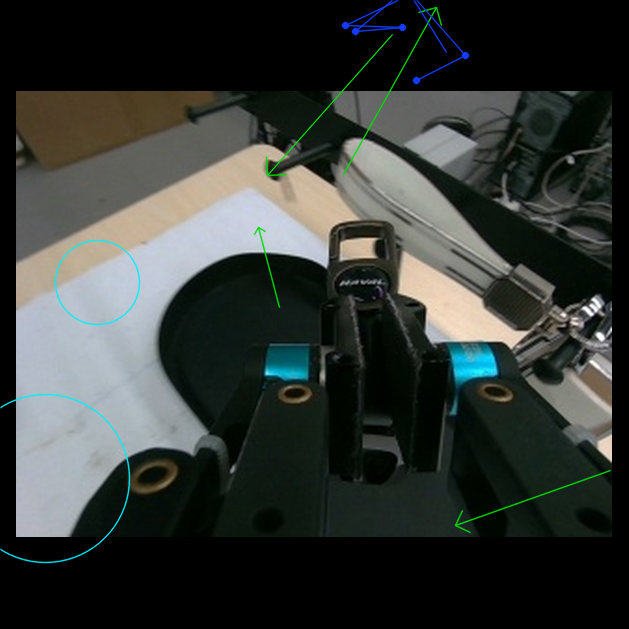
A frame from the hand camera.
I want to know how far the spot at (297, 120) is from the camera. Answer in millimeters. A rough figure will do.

Its depth is about 202mm.

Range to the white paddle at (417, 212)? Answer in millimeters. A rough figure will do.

132mm from the camera.

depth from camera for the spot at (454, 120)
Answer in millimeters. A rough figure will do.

About 1674mm.

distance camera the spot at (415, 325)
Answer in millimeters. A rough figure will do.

Somewhere near 89mm.

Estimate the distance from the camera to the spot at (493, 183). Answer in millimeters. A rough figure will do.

I'd estimate 1375mm.

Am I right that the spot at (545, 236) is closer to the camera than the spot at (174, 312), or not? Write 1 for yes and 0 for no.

1

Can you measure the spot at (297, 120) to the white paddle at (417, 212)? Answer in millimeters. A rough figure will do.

Looks like 104mm.

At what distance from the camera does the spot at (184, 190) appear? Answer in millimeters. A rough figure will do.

It's roughly 490mm from the lens.

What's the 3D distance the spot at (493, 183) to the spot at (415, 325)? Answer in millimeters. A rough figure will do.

Straight line: 1491mm.

